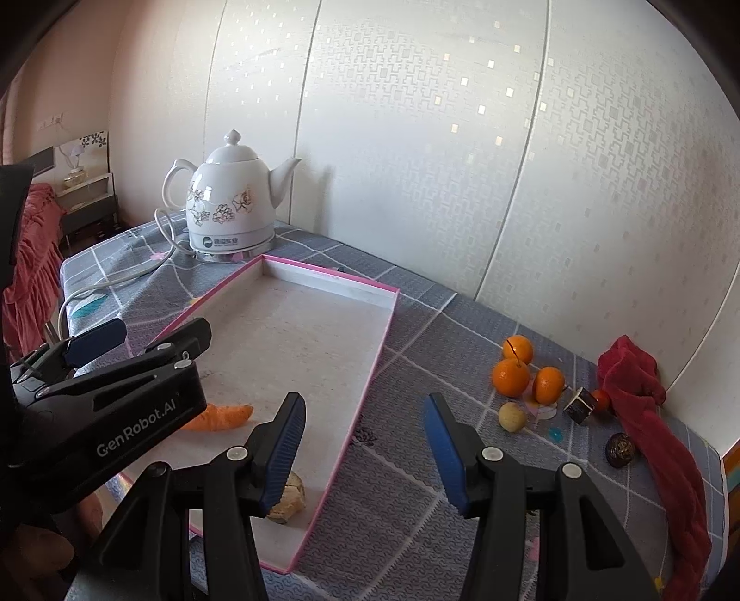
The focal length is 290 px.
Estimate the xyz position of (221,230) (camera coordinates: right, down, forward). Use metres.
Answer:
(-0.206, -0.134, 0.361)

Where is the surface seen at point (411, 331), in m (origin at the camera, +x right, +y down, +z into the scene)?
(0.055, 0.010, 0.323)

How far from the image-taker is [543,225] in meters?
0.307

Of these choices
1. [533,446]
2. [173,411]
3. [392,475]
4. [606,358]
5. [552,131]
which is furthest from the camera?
[606,358]

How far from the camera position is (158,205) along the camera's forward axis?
0.919m

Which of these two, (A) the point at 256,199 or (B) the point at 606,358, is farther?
(A) the point at 256,199

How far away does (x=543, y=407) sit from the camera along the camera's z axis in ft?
0.829

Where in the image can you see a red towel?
[648,416]

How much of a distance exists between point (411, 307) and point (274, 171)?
290mm

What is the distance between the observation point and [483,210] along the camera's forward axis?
347 millimetres

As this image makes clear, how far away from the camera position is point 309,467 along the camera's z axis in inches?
7.11

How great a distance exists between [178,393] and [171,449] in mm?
133

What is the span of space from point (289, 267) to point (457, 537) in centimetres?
34.1

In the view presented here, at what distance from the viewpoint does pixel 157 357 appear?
3.74 inches

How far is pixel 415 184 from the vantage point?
1.254ft

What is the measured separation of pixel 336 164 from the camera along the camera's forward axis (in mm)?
436

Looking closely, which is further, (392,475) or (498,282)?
(498,282)

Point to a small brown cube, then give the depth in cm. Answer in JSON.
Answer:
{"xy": [581, 405], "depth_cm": 22.5}

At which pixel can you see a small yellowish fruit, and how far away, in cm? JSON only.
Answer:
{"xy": [512, 416], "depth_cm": 21.8}

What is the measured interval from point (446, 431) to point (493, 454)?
0.019 meters
